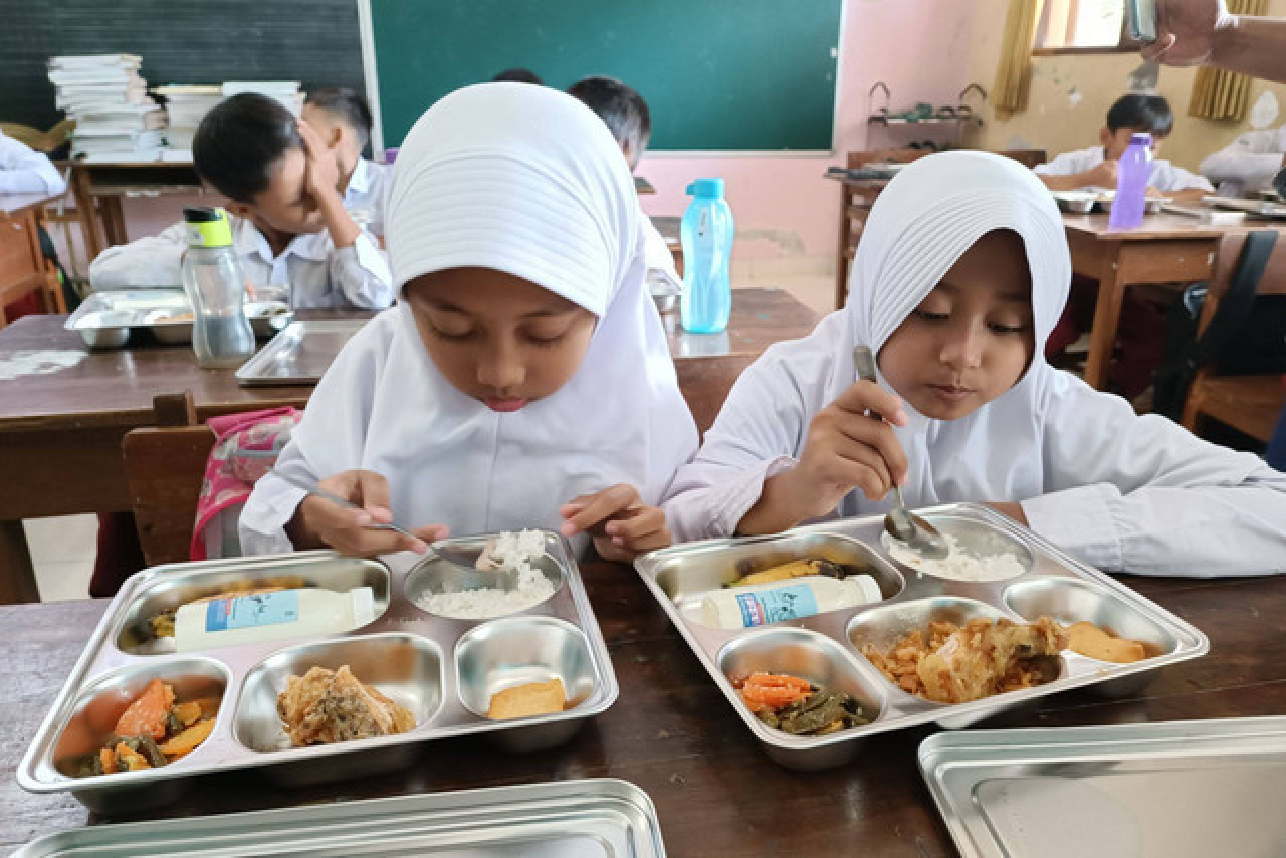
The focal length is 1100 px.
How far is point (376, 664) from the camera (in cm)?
58.9
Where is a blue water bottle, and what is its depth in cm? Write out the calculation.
Position in the image: (706, 258)
Opposite edges: (704, 332), (708, 179)
Span in pixels = sqrt((708 - 704)^2 + (332 - 179)^2) = 153 px
Physical span ≈ 18.1 cm
Depth = focal length * physical span / span in pixels = 1100 * 18.1 / 153 = 130.1 cm
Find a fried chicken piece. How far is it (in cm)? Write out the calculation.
Position in the image: (987, 658)
Opposite edges: (923, 682), (1063, 631)
Span in pixels = sqrt((1063 - 923)^2 + (682 - 631)^2) = 149 px
Physical span ≈ 7.4 cm
Depth = focal length * physical span / span in pixels = 1100 * 7.4 / 149 = 54.6 cm
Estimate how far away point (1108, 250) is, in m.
1.742
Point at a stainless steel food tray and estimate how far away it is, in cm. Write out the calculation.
Position in the image: (372, 654)
Opposite edges: (51, 710), (601, 637)
Span in pixels = sqrt((601 - 51)^2 + (710 - 637)^2) = 555 px
Physical span ≈ 28.9 cm
Depth = focal length * physical span / span in pixels = 1100 * 28.9 / 555 = 57.3 cm
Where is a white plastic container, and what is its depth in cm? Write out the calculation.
Position in the image: (272, 617)
Opposite edges: (175, 627), (374, 603)
Span in pixels = sqrt((374 - 175)^2 + (627 - 603)^2) = 200 px
Physical span ≈ 10.8 cm
Depth = focal length * physical span / span in pixels = 1100 * 10.8 / 200 = 59.4 cm
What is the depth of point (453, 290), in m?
0.615
